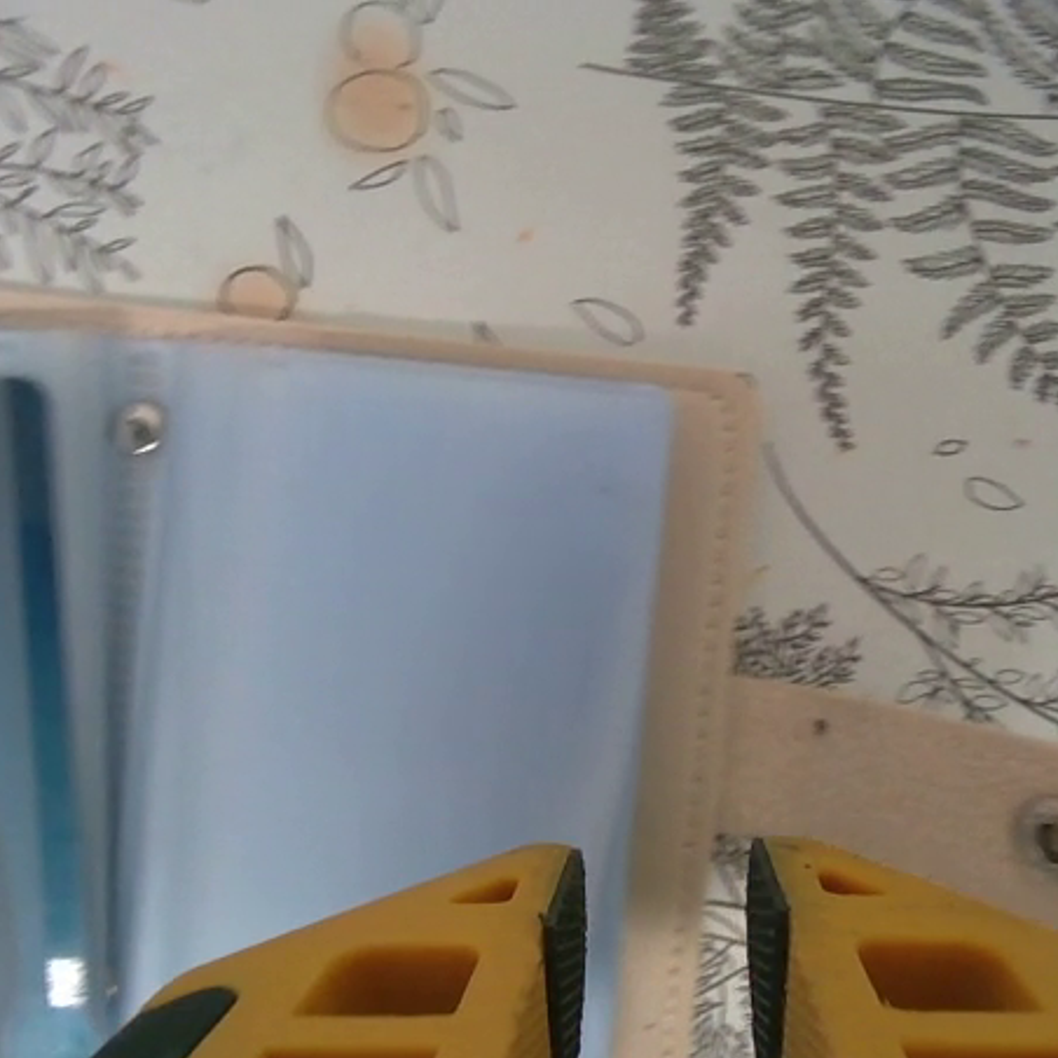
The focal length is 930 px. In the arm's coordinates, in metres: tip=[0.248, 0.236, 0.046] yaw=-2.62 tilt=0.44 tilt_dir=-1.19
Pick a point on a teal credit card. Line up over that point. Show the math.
Teal credit card: at (1, 977)
Spot straight below the gripper: (651, 793)
Error right in the image ≈ -0.081 m
Error up in the image ≈ -0.019 m
Image right, in the arm's axes = (cos(yaw), sin(yaw)) = (cos(-2.62), sin(-2.62)) = (-0.867, -0.498)
Image up, in the arm's axes = (-sin(yaw), cos(yaw)) = (0.498, -0.867)
Move = error right × image right + error up × image up = -0.081 × (-0.867, -0.498) + (-0.019) × (0.498, -0.867) = (0.061, 0.057) m
Goal = tip + move = (0.248, 0.236) + (0.061, 0.057) = (0.309, 0.293) m
Length of the move = √(0.061² + 0.057²) = 0.083 m
Lined up to begin with (within 0.02 m)? 0.083 ≥ 0.02, so no
